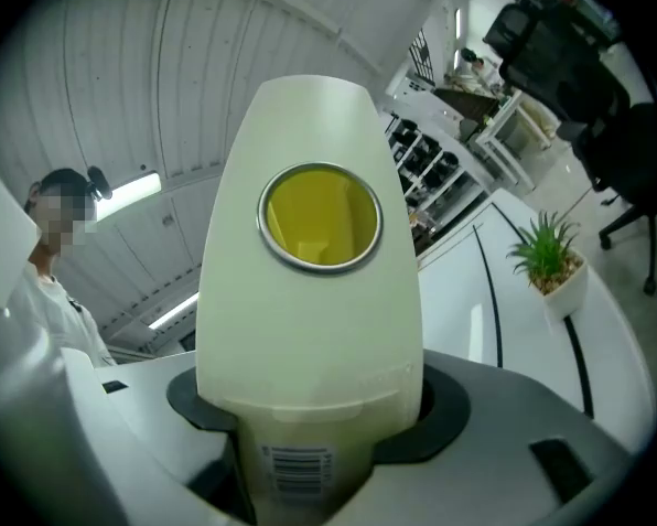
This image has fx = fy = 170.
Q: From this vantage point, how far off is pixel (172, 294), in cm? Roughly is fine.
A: roughly 225 centimetres
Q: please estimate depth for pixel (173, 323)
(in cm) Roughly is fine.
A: roughly 317 centimetres
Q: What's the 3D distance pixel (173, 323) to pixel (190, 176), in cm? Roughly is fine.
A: roughly 396 centimetres
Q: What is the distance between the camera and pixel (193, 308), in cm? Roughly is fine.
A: roughly 351 centimetres
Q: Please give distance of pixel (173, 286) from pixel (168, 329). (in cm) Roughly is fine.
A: roughly 205 centimetres
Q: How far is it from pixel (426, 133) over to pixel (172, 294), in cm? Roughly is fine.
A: roughly 505 centimetres
